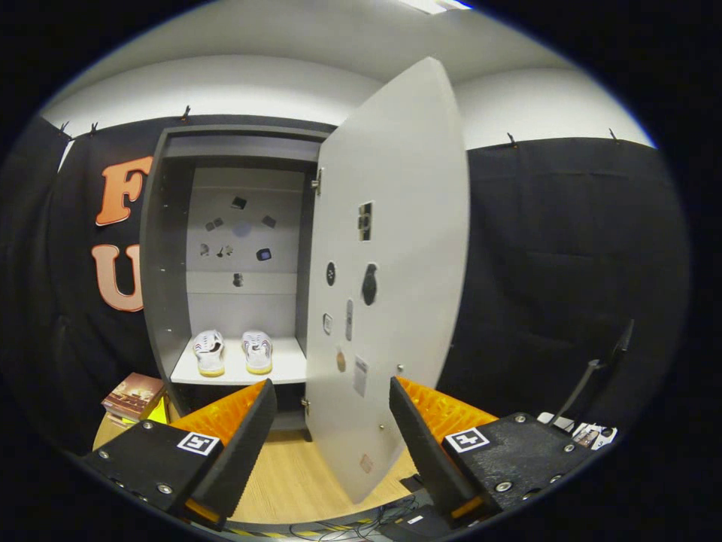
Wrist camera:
The tall grey shoe cabinet @ (x=170, y=255) appears at a camera distance of 46.9 centimeters.
The surface at (x=502, y=201) appears at a camera distance of 95.3 centimeters.
Measured from the camera, the surface at (x=175, y=194) is 45.6 centimeters away.
The tall grey shoe cabinet @ (x=170, y=255) and the surface at (x=316, y=141) are 46.3 centimeters apart.
The surface at (x=219, y=232) sits 64.8 centimeters from the camera.
As far as I can tell, the surface at (x=326, y=440) is 42.8 centimeters from the camera.
Of the surface at (x=468, y=357) and the surface at (x=316, y=141), the lower depth value goes to the surface at (x=316, y=141).
The surface at (x=219, y=232) and the surface at (x=528, y=232) are 113.9 centimeters apart.
